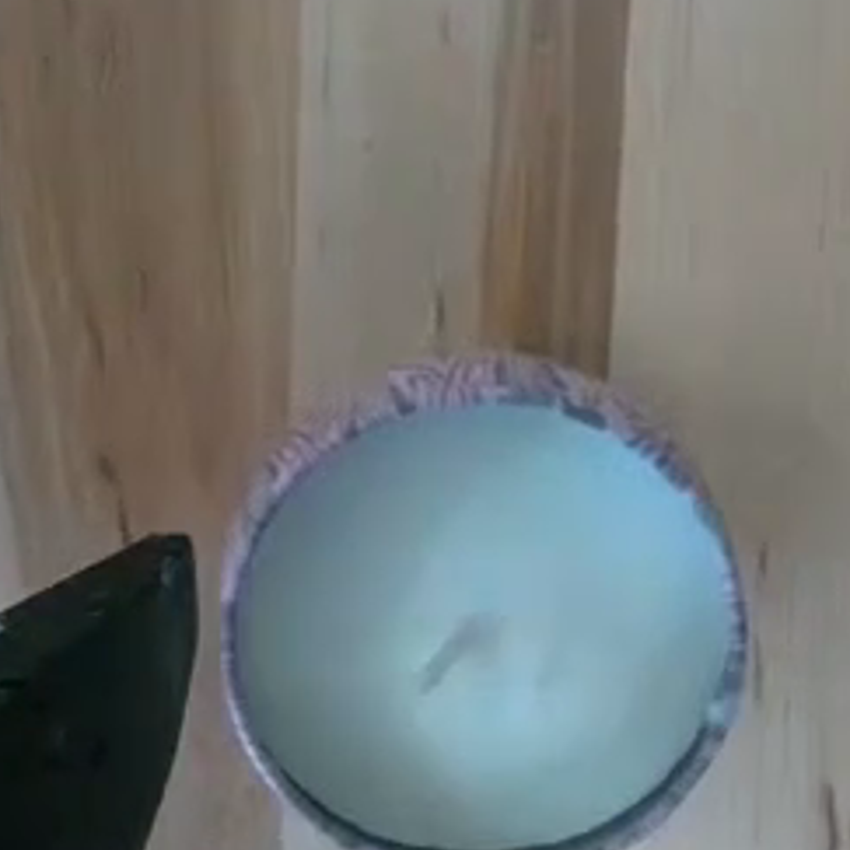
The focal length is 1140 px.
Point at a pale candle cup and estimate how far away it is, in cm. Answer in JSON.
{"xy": [487, 610], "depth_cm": 13.6}
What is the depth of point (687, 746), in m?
0.134
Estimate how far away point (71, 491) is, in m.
0.163
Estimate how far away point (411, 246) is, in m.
0.159
